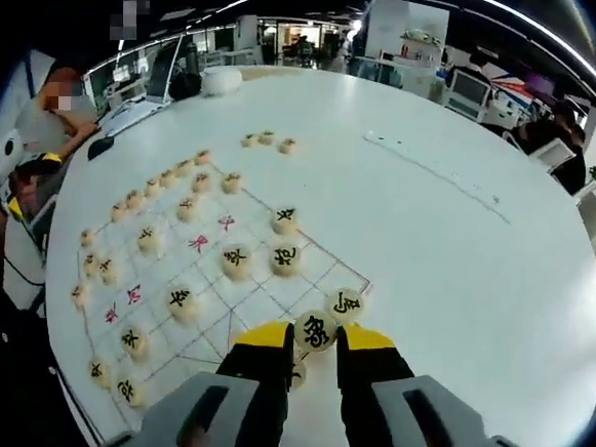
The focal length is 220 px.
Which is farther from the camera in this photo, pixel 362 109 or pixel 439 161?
pixel 362 109

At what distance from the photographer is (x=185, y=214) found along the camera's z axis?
0.696 feet

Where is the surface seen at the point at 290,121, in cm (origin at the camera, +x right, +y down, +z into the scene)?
(-1.6, -19.6, 38.4)

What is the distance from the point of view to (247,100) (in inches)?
19.63

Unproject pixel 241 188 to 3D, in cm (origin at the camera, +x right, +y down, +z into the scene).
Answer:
(-6.7, -4.1, 24.7)

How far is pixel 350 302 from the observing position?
0.143 metres

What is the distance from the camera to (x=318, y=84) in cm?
63.0

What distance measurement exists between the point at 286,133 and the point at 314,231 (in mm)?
216

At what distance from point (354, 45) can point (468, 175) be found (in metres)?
5.249

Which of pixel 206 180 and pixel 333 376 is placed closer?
pixel 333 376

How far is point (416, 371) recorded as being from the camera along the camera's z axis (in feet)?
0.370

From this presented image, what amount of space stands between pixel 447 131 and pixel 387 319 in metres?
0.507

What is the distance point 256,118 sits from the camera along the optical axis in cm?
39.9

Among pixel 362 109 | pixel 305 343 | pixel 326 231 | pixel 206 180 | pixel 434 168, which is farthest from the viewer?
pixel 362 109

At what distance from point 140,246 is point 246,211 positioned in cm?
12.9

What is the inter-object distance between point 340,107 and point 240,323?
1.603ft

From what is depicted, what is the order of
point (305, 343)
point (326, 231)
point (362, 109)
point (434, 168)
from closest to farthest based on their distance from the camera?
point (305, 343) < point (326, 231) < point (434, 168) < point (362, 109)

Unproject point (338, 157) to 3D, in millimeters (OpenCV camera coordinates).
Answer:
(56, -94, 293)

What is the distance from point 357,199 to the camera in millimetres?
233

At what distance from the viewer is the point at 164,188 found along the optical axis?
0.255 metres

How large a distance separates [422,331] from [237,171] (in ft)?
0.887

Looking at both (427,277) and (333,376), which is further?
(427,277)

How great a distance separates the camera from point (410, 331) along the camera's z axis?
135 mm
